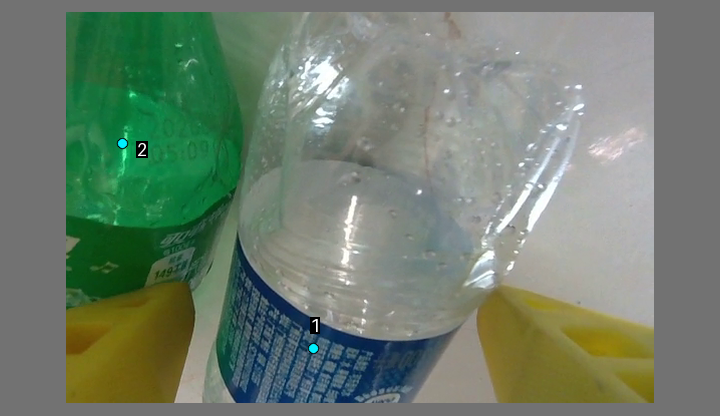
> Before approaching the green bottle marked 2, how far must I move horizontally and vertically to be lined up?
Shift 3.9 cm left and 4.4 cm up.
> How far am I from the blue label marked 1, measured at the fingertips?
I estimate 2.6 cm.
